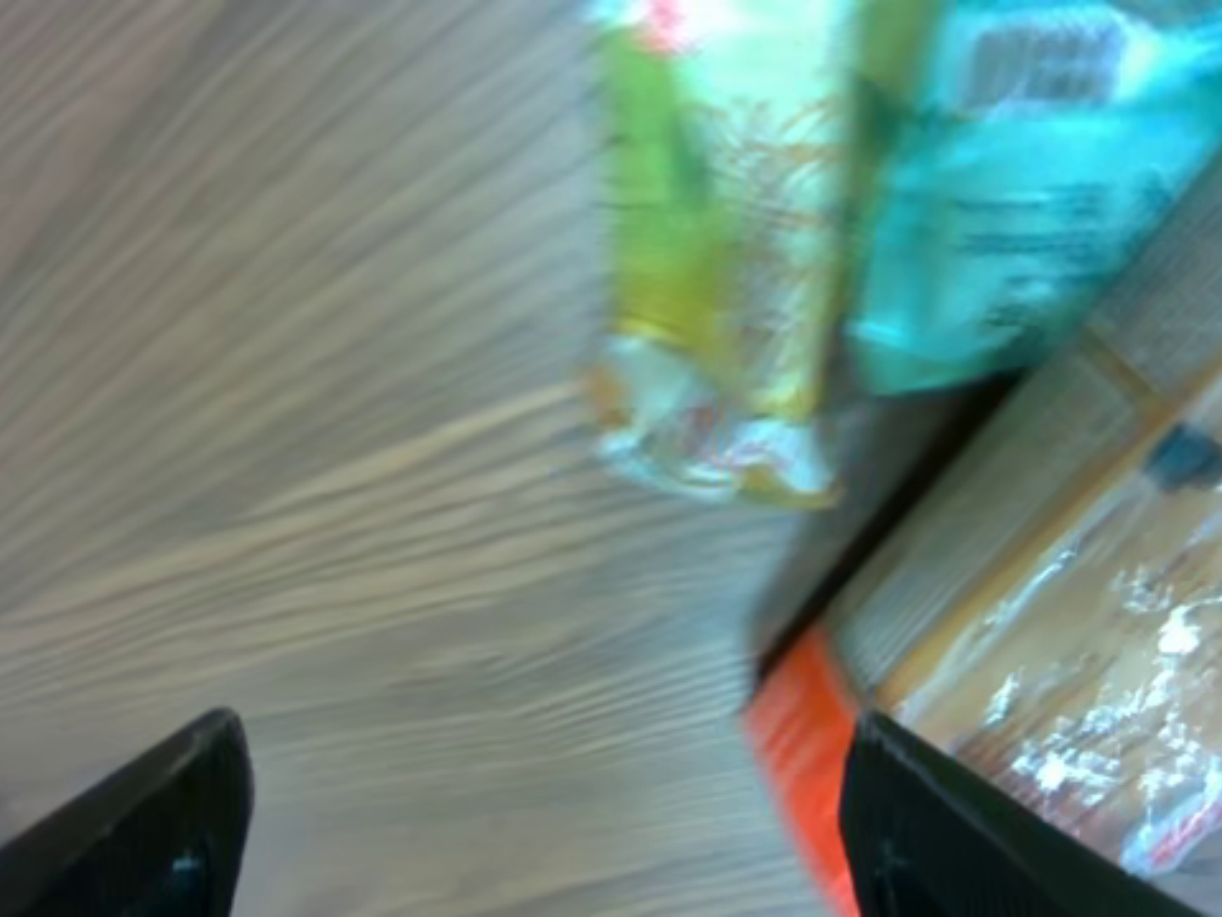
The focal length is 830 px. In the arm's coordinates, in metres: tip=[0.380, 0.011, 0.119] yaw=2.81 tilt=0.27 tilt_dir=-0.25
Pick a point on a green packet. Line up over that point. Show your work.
Green packet: at (1062, 110)
Spot straight below the gripper: (680, 385)
Offset right in the picture ≈ 0.063 m
Offset up in the picture ≈ 0.066 m
Picture right, in the arm's axes = (cos(yaw), sin(yaw)) = (cos(2.81), sin(2.81)) = (-0.946, 0.326)
Picture up, in the arm's axes = (-sin(yaw), cos(yaw)) = (-0.326, -0.946)
Move = offset right × picture right + offset up × picture up = 0.063 × (-0.946, 0.326) + 0.066 × (-0.326, -0.946) = (-0.081, -0.042) m
Goal = tip + move = (0.380, 0.011) + (-0.081, -0.042) = (0.299, -0.031) m
Length of the move = √((-0.081)² + (-0.042)²) = 0.091 m
Lined up before moving (within 0.02 m)? 0.091 ≥ 0.02, so no
